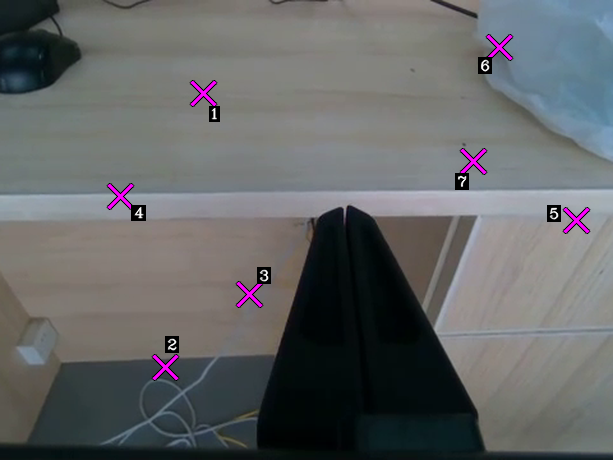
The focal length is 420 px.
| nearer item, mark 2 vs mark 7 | mark 7 |
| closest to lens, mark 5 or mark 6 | mark 5 |
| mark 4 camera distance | 270 mm |
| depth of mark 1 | 354 mm |
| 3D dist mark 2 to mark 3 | 386 mm |
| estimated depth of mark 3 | 1094 mm |
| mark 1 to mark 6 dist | 263 mm |
